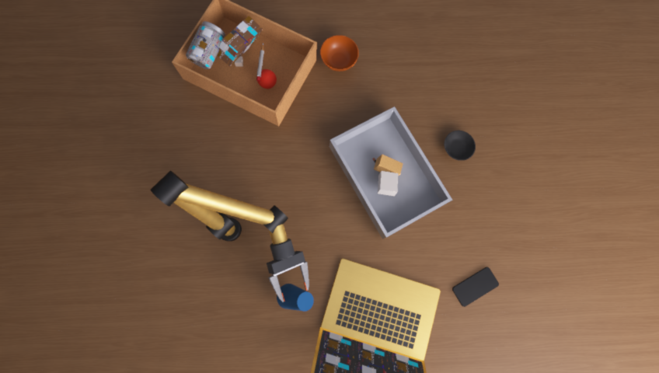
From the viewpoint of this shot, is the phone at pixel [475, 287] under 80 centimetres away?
No.

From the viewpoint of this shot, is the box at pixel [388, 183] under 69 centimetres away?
No.

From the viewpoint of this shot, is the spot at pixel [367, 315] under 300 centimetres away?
Yes.

